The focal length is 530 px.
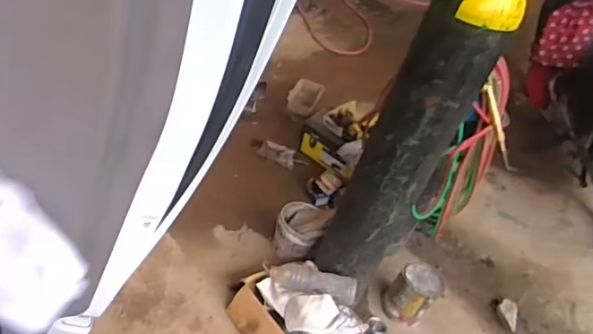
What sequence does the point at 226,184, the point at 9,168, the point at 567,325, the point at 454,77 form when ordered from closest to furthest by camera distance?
1. the point at 9,168
2. the point at 454,77
3. the point at 567,325
4. the point at 226,184

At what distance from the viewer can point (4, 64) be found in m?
0.239

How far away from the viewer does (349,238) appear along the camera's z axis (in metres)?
1.890

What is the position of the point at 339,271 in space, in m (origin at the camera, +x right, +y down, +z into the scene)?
(0.150, 0.382, 1.955)

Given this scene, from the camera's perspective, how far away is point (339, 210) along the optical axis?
201.3 centimetres

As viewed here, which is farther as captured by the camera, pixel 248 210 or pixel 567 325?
pixel 248 210

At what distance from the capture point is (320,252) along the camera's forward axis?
6.774 ft

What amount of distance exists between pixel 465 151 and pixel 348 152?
0.830 m

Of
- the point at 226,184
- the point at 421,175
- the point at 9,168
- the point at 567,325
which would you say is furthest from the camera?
the point at 226,184

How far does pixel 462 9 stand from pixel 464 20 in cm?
2.5

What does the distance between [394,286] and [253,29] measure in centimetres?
194.3

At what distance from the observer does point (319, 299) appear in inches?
72.96

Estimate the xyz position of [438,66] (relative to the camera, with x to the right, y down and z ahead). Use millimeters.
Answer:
(346, -250, 1389)

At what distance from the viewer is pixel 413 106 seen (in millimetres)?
1497

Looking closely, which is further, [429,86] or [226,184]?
[226,184]

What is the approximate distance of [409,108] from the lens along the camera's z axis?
4.938 ft

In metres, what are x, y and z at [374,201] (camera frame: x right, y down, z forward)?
(0.239, 0.108, 1.721)

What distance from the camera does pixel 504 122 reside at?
1.876m

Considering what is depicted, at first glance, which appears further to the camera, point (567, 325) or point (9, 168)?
point (567, 325)

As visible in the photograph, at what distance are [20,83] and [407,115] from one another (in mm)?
1345

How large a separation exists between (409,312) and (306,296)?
407 mm

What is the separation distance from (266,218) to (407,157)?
1.203 meters

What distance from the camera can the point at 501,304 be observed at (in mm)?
2258
